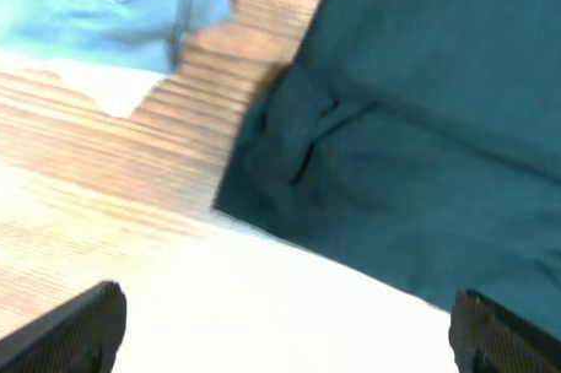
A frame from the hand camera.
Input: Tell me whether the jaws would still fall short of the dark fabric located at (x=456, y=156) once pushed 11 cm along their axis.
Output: yes
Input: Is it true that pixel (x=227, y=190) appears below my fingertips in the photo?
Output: no
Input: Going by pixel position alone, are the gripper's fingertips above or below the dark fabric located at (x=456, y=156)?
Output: below
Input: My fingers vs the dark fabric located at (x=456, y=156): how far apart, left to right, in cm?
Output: right: 10
